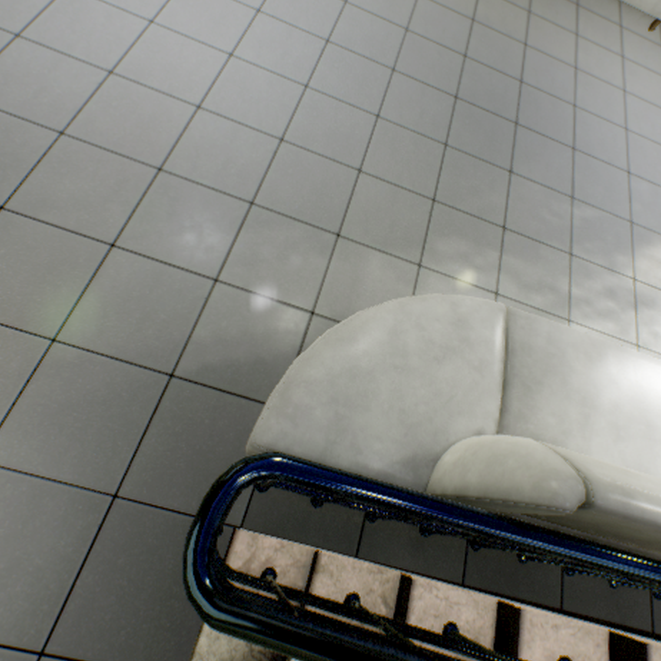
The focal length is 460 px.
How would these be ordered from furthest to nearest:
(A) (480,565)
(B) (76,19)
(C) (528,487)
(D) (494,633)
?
(B) (76,19) > (A) (480,565) > (D) (494,633) > (C) (528,487)

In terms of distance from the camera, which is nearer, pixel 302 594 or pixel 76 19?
pixel 302 594

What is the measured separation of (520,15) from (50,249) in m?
4.11

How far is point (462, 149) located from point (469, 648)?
2762 millimetres

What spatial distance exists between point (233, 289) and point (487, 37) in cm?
306

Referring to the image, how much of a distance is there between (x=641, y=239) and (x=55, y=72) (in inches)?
152

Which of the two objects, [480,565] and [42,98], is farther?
[42,98]

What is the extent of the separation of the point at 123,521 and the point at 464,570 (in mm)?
1440

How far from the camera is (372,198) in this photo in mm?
2688

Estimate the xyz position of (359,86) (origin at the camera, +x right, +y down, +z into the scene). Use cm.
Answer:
(21, -167, 298)

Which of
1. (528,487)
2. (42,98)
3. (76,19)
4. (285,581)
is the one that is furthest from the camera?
(76,19)

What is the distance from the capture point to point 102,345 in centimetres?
213

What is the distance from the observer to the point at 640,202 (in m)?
3.18

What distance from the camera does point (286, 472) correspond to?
3.79 feet

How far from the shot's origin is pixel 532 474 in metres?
1.22

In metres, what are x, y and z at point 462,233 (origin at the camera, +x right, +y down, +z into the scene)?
(0.83, -0.61, 2.73)

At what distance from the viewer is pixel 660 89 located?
3774 millimetres

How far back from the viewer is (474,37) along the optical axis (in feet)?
11.3

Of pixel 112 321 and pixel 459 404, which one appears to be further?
pixel 112 321

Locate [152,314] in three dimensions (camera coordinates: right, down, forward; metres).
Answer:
(-0.81, -0.09, 2.22)

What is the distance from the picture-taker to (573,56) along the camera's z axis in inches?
144

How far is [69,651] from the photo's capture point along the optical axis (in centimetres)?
179

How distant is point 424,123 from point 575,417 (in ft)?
7.17
